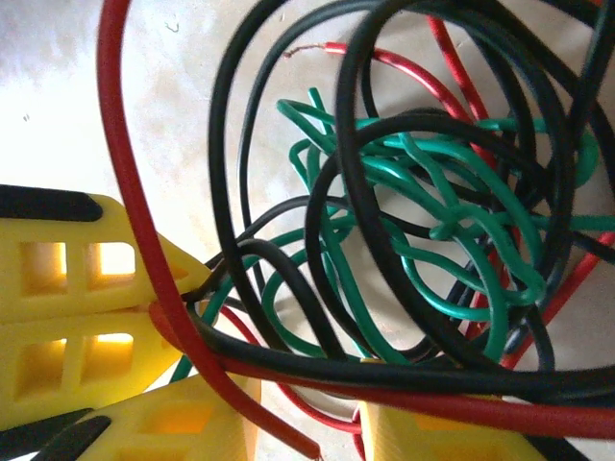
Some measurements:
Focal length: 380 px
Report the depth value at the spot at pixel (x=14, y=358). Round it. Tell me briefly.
I'd estimate 7cm.

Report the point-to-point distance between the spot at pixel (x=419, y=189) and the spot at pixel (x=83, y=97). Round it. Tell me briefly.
Just about 16cm.

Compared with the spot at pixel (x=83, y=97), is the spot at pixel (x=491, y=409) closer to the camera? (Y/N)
Y

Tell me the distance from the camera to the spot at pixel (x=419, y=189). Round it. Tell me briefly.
About 9cm.

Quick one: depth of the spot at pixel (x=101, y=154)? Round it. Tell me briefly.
It's roughly 17cm from the lens.

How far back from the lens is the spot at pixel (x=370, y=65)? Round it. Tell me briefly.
Maybe 11cm.

